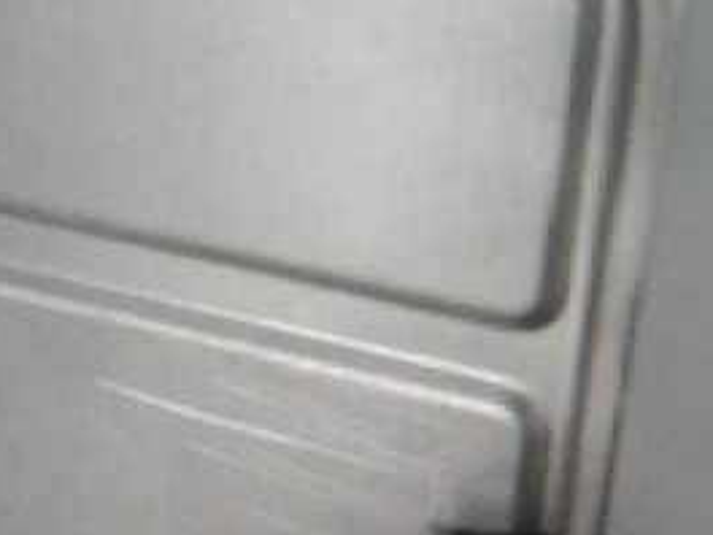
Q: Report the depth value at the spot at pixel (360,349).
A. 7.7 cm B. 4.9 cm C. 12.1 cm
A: C
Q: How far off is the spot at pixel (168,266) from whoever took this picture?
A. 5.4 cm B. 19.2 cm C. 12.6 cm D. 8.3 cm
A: C
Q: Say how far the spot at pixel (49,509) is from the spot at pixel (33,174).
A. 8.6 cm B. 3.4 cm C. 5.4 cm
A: B
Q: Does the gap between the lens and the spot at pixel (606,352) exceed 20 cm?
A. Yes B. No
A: B
